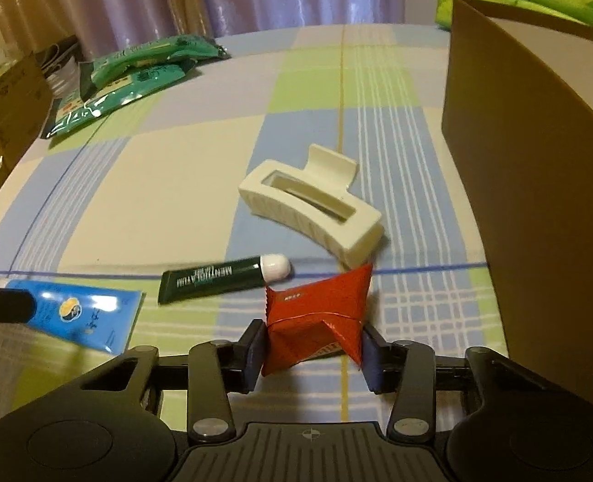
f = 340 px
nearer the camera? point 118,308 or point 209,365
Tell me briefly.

Between point 118,308 and point 209,365, the one more in the foreground is point 209,365.

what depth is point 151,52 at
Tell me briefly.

The z-distance from the camera to point 151,52 is 383 mm.

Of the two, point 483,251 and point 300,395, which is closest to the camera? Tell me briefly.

Of the two, point 483,251 and point 300,395, the one nearest the camera is point 300,395.

